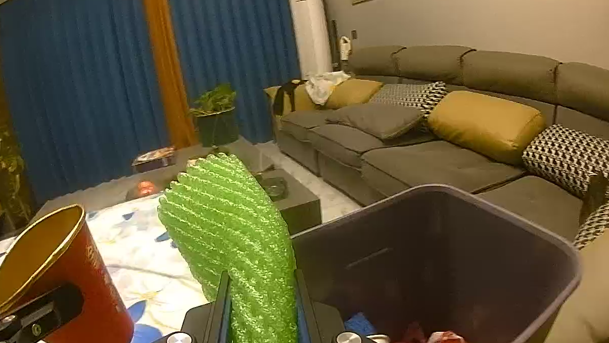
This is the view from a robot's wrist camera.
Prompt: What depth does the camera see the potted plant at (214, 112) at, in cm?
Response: The camera is 133.4 cm from the potted plant at (214, 112).

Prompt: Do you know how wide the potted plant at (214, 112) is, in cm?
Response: About 18.2 cm, judging by the image.

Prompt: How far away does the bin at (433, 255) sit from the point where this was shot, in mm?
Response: About 350 mm.

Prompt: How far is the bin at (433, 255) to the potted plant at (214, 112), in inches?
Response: Roughly 46.3 in in a straight line.

